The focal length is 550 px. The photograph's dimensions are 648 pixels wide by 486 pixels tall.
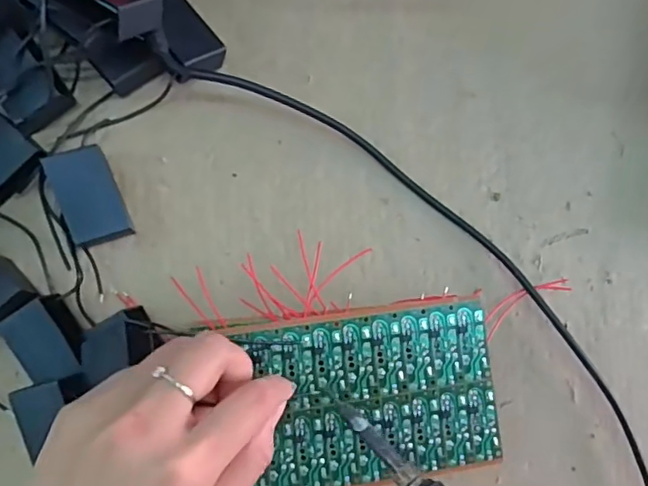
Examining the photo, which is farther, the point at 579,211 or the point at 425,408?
the point at 579,211

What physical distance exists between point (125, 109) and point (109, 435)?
0.649 feet

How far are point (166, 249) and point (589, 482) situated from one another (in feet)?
0.950

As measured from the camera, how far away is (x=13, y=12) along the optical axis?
327 mm

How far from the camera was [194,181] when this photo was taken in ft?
1.116

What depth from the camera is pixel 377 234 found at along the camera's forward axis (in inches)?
13.18

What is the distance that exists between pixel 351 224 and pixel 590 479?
216 millimetres

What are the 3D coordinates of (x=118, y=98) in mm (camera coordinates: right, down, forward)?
(-112, -79, 343)

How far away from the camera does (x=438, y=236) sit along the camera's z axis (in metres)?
0.334

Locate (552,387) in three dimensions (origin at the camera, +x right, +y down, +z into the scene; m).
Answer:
(0.142, 0.090, 0.320)

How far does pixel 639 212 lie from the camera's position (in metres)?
0.336

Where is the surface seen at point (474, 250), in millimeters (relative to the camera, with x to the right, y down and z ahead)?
(94, 5, 333)

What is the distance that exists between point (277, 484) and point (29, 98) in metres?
0.241

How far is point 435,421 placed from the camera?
291 millimetres

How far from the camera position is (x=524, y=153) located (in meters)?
0.341

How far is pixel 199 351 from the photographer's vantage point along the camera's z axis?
23.7cm

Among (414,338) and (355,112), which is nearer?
(414,338)

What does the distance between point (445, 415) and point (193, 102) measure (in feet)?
0.756

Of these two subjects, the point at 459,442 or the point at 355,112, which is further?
the point at 355,112

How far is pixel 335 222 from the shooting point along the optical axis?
33.5cm

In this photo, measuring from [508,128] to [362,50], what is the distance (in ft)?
0.334
